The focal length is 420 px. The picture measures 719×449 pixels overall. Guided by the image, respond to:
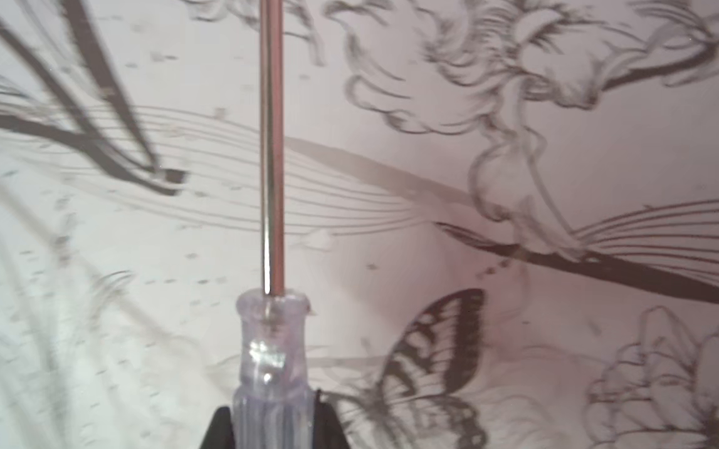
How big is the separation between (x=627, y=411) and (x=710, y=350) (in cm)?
2.7

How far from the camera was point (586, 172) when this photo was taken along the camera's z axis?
0.464 ft

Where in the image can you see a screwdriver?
(271,117)

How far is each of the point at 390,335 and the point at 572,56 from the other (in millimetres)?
96

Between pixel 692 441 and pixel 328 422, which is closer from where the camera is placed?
pixel 328 422

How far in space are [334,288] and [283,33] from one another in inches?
3.21

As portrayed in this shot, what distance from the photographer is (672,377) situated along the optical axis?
0.478ft

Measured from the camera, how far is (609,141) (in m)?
0.141

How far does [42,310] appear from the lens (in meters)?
0.141

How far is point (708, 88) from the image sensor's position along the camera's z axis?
0.141 meters

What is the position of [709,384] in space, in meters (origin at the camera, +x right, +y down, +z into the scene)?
(0.094, 0.041, 0.146)

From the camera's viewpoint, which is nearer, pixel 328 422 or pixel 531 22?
pixel 328 422

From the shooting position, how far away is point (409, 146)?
0.458ft

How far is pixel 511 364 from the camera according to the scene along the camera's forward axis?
5.71 inches

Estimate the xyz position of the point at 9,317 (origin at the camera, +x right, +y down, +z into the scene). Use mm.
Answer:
(-134, 34, 141)

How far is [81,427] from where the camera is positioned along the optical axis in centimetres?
14.5

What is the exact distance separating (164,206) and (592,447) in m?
0.150
